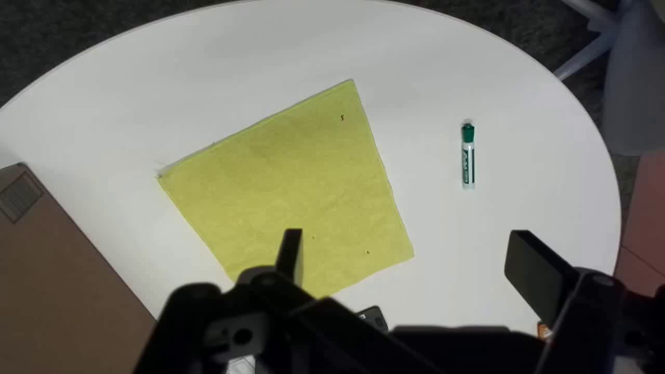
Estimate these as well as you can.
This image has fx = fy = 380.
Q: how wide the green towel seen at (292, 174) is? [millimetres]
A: about 319 mm
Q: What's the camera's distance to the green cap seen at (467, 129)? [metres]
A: about 0.61 m
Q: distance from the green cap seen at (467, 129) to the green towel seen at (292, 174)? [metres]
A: about 0.29 m
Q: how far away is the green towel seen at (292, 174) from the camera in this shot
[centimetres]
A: about 60 cm
